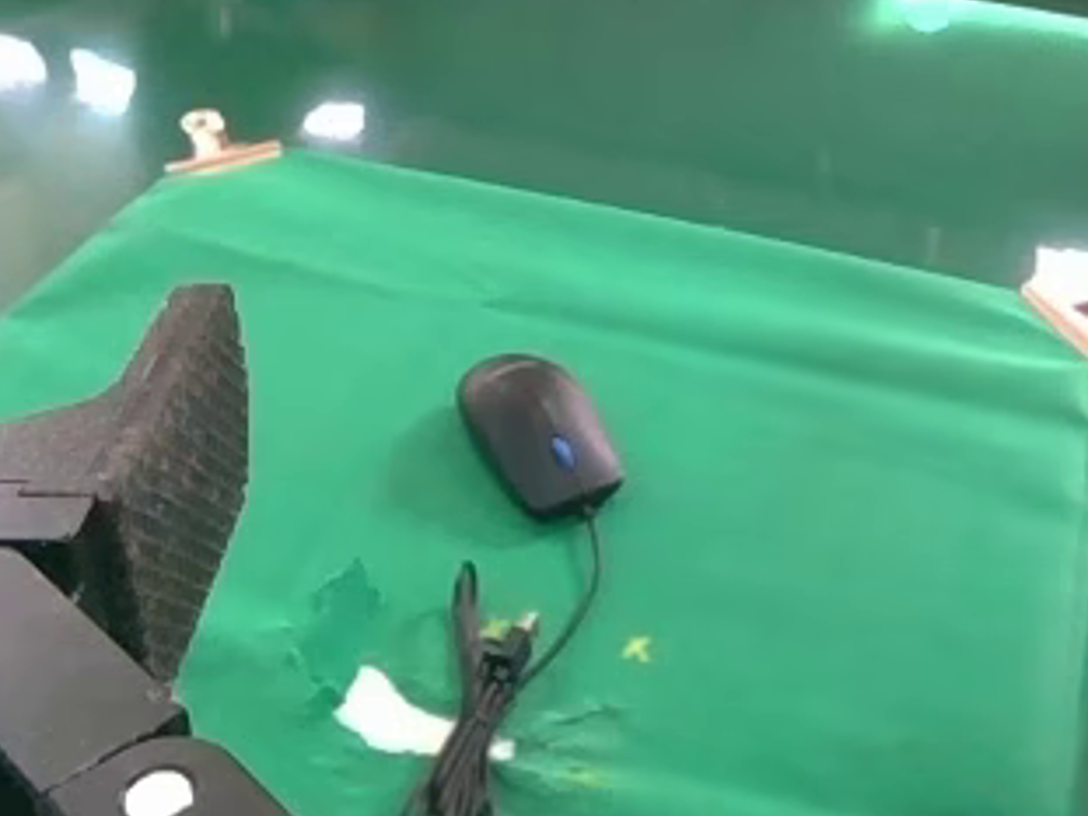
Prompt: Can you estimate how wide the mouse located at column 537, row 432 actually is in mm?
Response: Somewhere near 59 mm.

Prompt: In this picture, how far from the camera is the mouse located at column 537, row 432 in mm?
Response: I'd estimate 745 mm.

